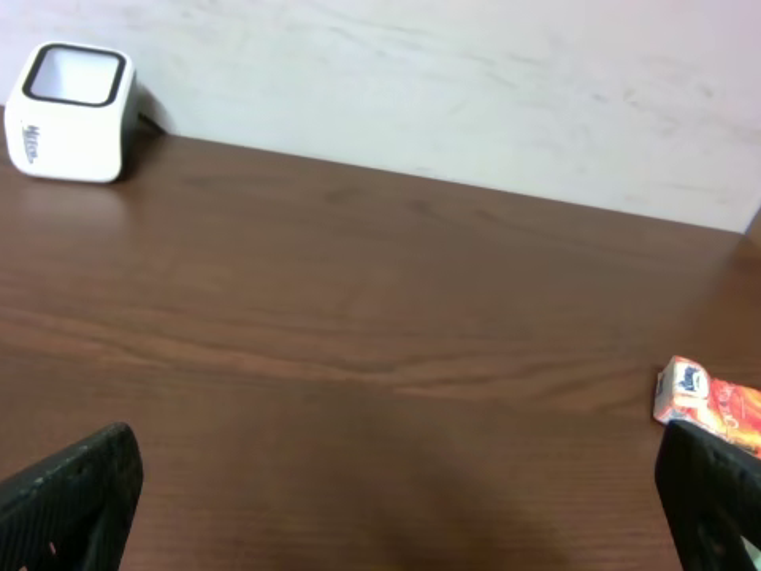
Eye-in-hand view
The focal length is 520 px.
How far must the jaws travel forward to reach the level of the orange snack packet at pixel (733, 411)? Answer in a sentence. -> In the gripper's forward direction, the gap from the tips to the orange snack packet at pixel (733, 411) measures 20.7 cm.
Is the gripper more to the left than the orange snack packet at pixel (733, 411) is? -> Yes.
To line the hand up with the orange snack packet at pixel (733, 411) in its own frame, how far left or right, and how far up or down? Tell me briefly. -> Move 22.9 cm to the right and 15.0 cm down.
